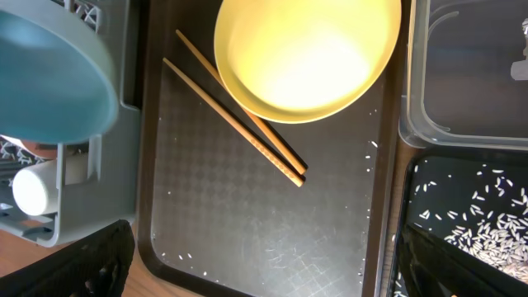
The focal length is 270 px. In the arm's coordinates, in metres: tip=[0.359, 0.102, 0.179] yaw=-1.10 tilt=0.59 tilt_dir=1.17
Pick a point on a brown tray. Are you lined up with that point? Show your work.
Brown tray: pixel (264, 215)
Where the gripper would land: (336, 185)
Error right in the picture ~ -0.078 m
Error up in the picture ~ -0.039 m
Picture right, in the arm's axes = (cos(yaw), sin(yaw)) = (cos(-1.10), sin(-1.10)) = (0.454, -0.891)
Picture up, in the arm's axes = (-sin(yaw), cos(yaw)) = (0.891, 0.454)
Move = error right * picture right + error up * picture up = -0.078 * (0.454, -0.891) + (-0.039) * (0.891, 0.454) = (-0.070, 0.052) m
New position = tip + move = (0.359, 0.102) + (-0.070, 0.052) = (0.289, 0.154) m
Length of the move = sqrt((-0.070)**2 + 0.052**2) = 0.087 m
Lined up (within 0.02 m)? 0.087 >= 0.02, so no
